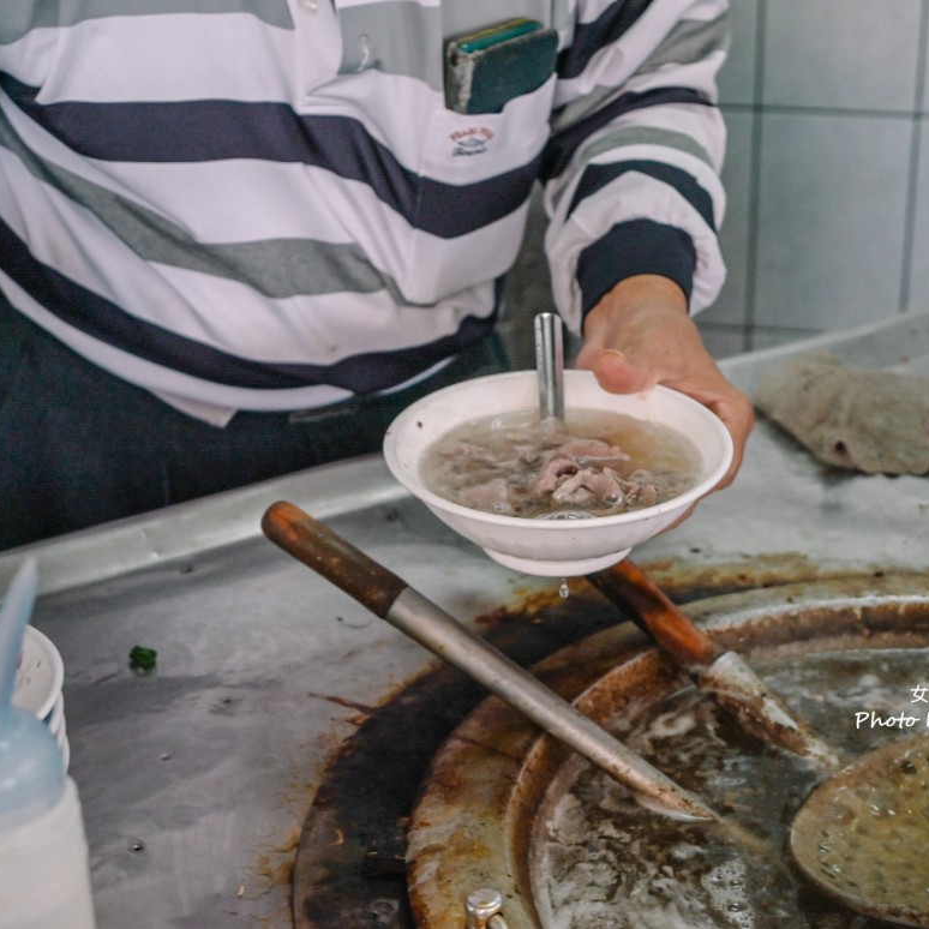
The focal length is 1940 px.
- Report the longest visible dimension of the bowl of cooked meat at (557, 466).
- approx. 6.5 inches
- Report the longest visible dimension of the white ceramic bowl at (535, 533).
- approx. 6.2 inches
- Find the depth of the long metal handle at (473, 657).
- approx. 34.7 inches
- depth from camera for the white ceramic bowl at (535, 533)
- approx. 33.8 inches
